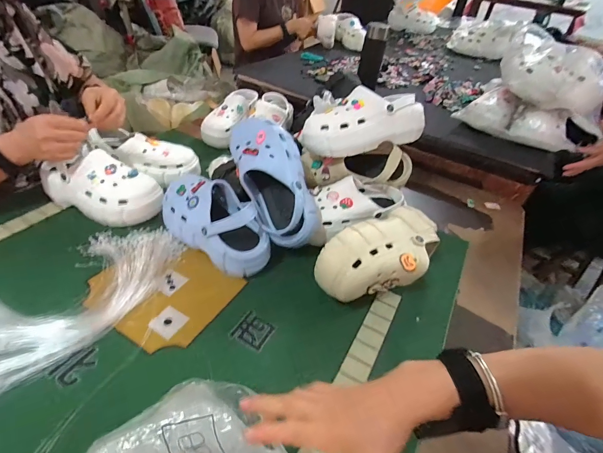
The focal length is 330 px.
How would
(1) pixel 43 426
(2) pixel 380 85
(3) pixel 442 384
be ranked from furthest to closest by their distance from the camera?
(2) pixel 380 85
(1) pixel 43 426
(3) pixel 442 384

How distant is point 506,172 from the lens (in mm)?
910

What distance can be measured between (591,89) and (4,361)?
4.307ft

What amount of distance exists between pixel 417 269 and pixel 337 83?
57.9cm

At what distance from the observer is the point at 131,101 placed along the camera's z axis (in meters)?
1.12

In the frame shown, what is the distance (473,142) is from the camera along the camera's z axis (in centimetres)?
96.9

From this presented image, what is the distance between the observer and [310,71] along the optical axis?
1.27 meters

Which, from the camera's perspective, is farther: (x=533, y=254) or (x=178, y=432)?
(x=533, y=254)

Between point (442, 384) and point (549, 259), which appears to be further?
point (549, 259)

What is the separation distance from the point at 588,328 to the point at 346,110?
0.85 meters

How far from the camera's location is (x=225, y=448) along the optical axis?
0.31 metres

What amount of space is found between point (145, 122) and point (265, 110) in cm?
49.2

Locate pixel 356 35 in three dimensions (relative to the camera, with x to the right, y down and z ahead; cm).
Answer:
(25.1, -87.5, 152.5)

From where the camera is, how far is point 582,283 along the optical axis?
1792mm

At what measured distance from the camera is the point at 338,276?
19.72 inches

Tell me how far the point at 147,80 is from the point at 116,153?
0.71m

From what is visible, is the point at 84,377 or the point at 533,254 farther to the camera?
the point at 533,254

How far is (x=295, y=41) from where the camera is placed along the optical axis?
161.5cm

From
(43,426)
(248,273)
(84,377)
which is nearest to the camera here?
(43,426)

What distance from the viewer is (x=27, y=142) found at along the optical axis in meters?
0.57

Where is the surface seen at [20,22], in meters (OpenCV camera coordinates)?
(-0.625, -0.454, 0.725)

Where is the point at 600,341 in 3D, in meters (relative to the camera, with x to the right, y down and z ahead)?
(0.753, 0.290, 0.848)

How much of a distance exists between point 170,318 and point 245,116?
66.8cm
